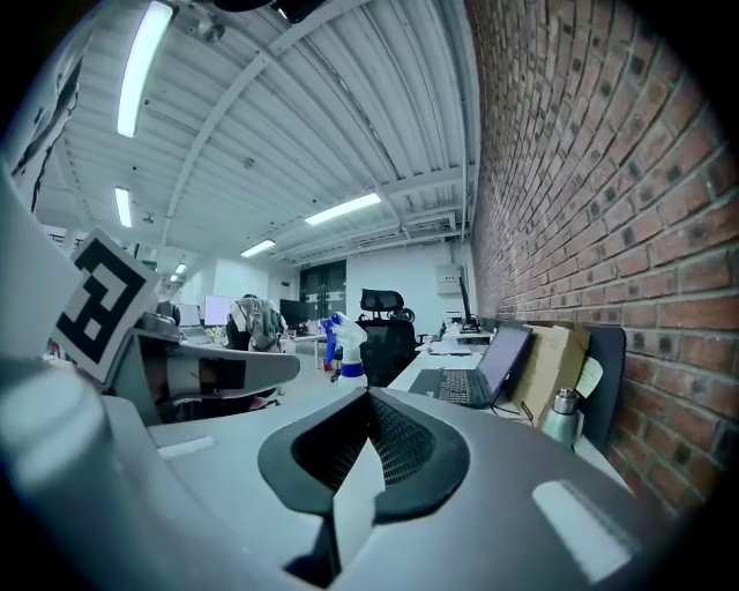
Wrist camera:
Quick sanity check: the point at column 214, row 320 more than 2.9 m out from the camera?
no
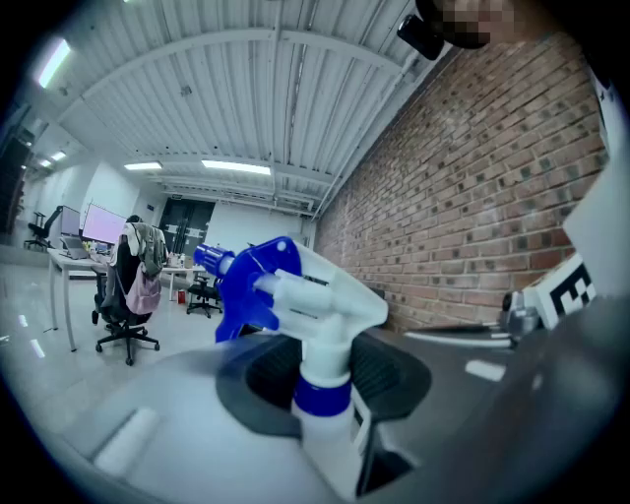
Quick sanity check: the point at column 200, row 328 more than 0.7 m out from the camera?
yes
